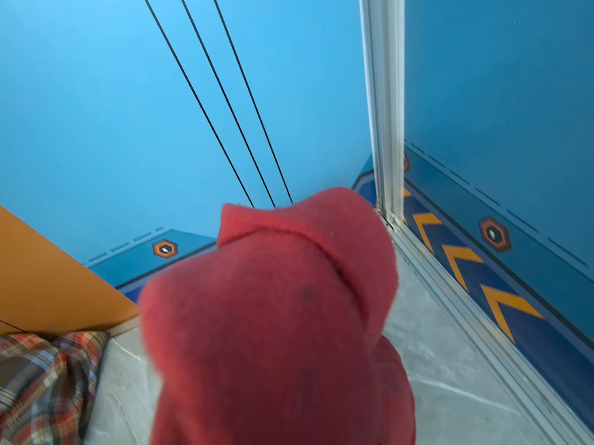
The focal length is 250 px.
Between the spot at (152, 137) and the spot at (143, 66), the one lying at greater depth is the spot at (152, 137).
The camera's distance to the spot at (417, 409) comes out to 0.313 m.
Of the spot at (262, 149) and the spot at (395, 200), the one nearer the lens is the spot at (262, 149).
The distance between the lens and the spot at (545, 57) is 0.193 m.
As the crow flies, the spot at (262, 149) to the spot at (417, 409) is 0.403 m.
Relative to the camera, the spot at (120, 52) sits at a depth of 0.294 m.
A string stretched from the spot at (152, 137) to the spot at (545, 57) would measure 0.438 m.
